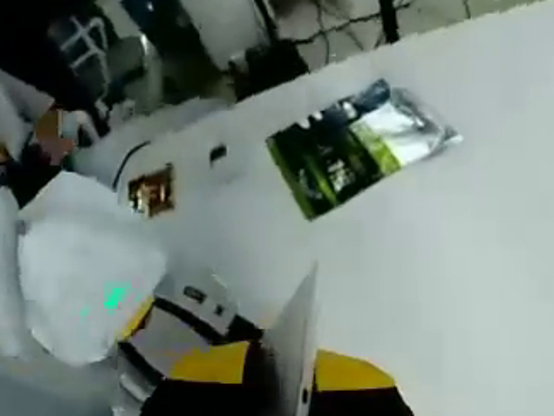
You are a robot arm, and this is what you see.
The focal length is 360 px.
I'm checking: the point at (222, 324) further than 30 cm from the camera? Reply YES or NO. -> NO
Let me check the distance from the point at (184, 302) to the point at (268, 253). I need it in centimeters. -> about 11.2 cm
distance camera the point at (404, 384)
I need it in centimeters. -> about 20.5 cm
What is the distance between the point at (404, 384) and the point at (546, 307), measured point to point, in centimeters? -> about 11.4 cm
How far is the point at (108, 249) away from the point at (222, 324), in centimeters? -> about 10.0 cm
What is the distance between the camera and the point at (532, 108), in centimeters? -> about 28.4 cm
